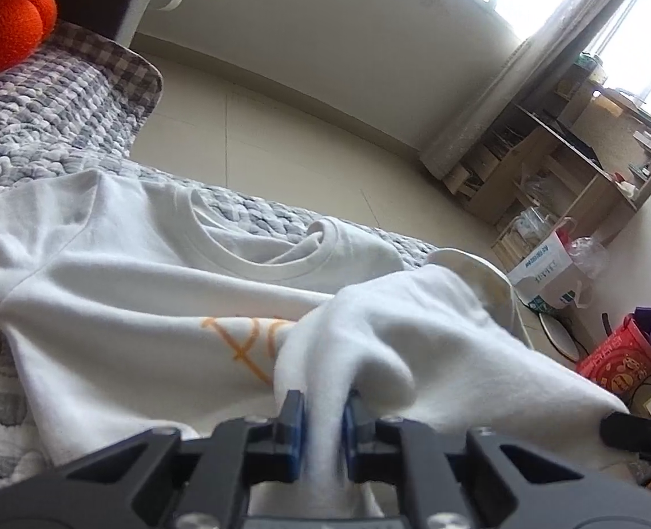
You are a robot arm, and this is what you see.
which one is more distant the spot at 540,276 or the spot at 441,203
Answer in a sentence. Comparing how far the spot at 540,276 and the spot at 441,203 are from the camera, the farther is the spot at 441,203.
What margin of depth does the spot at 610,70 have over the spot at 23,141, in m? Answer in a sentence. The spot at 610,70 sits deeper in the scene than the spot at 23,141, by 1.81 m.
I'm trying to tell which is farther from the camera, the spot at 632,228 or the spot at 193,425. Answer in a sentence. Comparing how far the spot at 632,228 and the spot at 193,425 are from the camera, the farther is the spot at 632,228.
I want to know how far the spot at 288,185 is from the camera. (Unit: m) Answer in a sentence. The range from the camera to the spot at 288,185 is 1.44 m.
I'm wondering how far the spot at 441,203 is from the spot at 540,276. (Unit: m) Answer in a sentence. Taking depth into account, the spot at 540,276 and the spot at 441,203 are 0.72 m apart.
